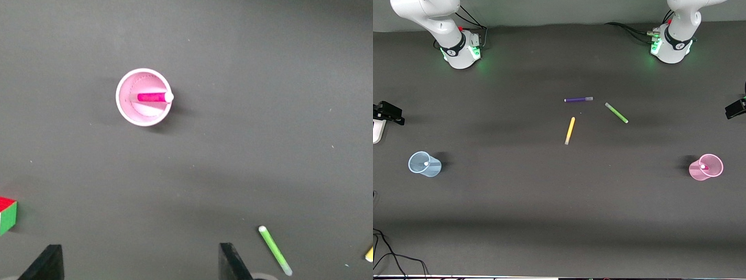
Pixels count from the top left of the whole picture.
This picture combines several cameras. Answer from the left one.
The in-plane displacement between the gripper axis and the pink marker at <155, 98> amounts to 0.1 inches right and 5.5 inches up.
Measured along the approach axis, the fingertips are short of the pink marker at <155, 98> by 11.2 inches.
